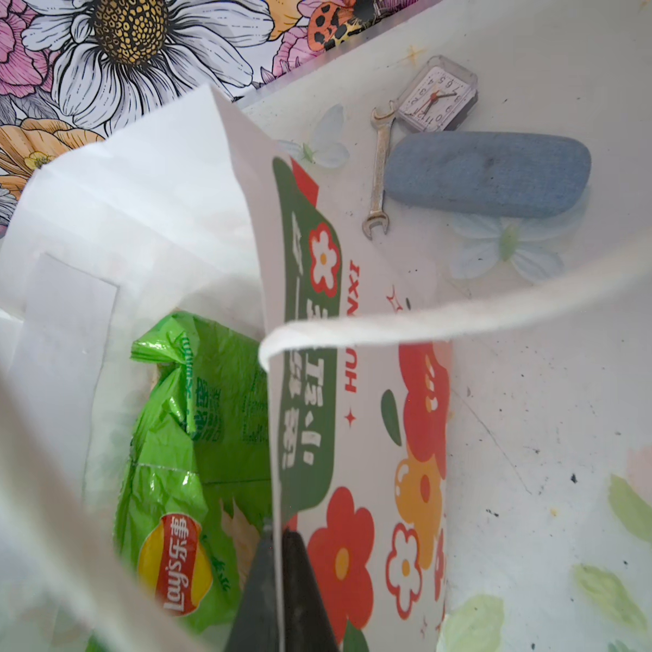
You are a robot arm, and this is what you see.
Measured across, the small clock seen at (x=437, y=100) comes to 64 millimetres.
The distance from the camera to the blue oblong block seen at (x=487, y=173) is 304 millimetres.
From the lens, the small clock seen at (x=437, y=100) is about 353 millimetres away.
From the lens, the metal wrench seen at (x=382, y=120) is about 396 millimetres away.
